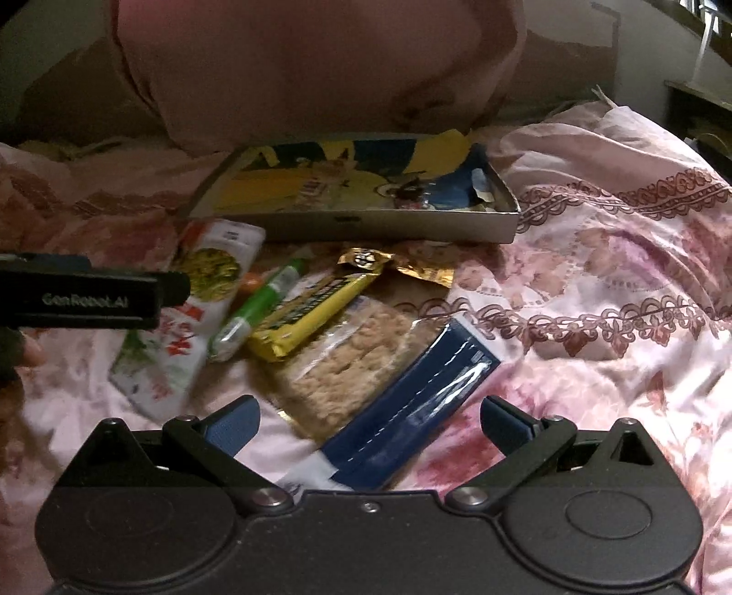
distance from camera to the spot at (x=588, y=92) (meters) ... 0.561
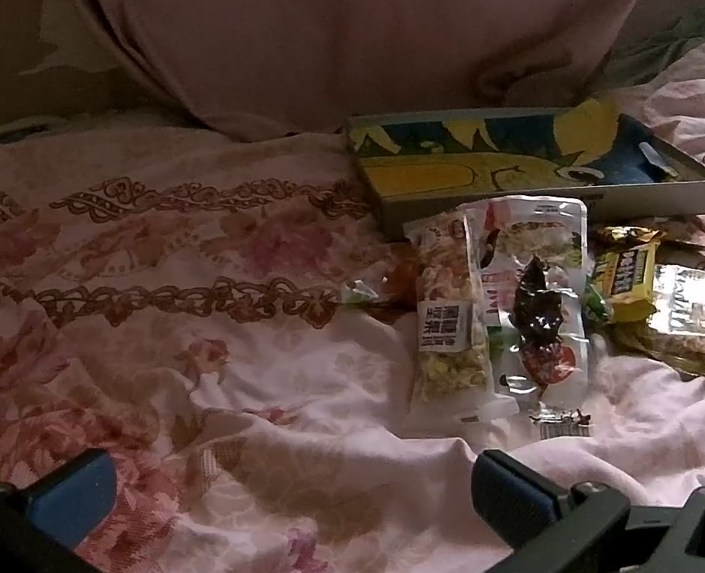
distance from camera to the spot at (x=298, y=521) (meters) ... 0.225
